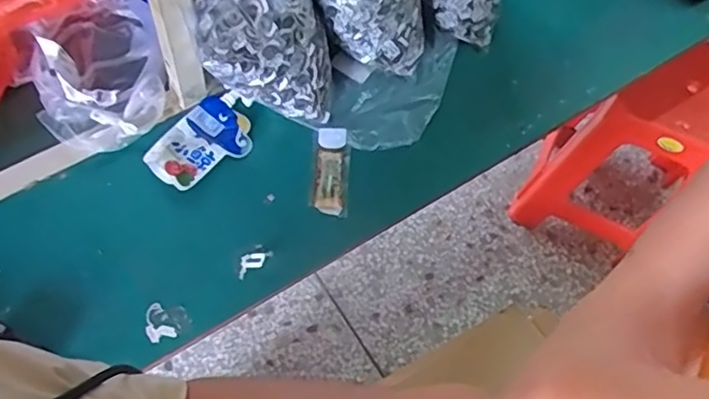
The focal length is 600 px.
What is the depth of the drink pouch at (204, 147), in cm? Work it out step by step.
Endpoints: (150, 170), (245, 115)
Actual span: about 15.1 cm
Span in the image = sqrt((245 - 150)^2 + (170 - 115)^2) = 110 px
Distance = focal length * actual span / span in the image = 600 * 15.1 / 110 = 82.4 cm
